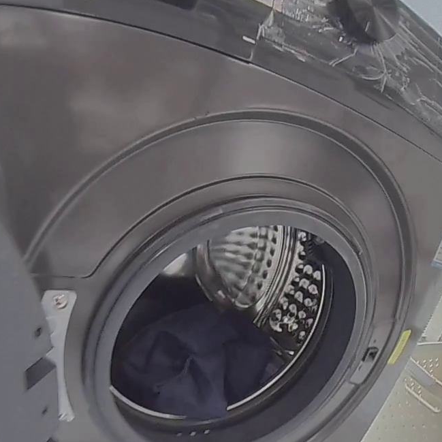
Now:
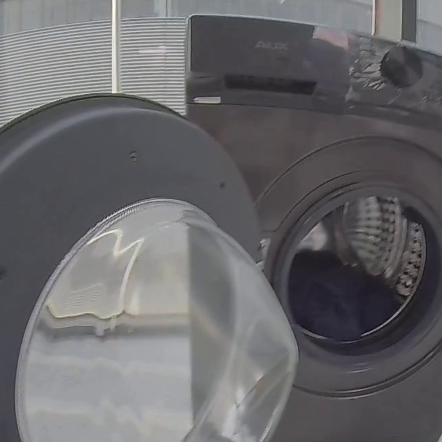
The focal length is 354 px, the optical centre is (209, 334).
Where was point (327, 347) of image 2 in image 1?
[176, 436]
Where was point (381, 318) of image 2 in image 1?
[252, 382]
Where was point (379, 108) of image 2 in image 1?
[314, 68]
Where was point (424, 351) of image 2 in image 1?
[311, 431]
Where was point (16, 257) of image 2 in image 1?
out of view
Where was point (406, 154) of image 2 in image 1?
[338, 159]
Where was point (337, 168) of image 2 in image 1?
[218, 165]
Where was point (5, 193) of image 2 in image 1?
out of view
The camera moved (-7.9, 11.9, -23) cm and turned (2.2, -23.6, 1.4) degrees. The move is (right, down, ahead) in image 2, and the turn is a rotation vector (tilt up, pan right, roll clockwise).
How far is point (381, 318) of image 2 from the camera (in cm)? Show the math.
Same point in image 1: (252, 382)
Lens distortion: too large to triangulate
Estimated depth ~ 69.0 cm
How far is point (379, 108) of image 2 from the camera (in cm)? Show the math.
Same point in image 1: (314, 68)
Lens distortion: too large to triangulate
Estimated depth ~ 40.5 cm
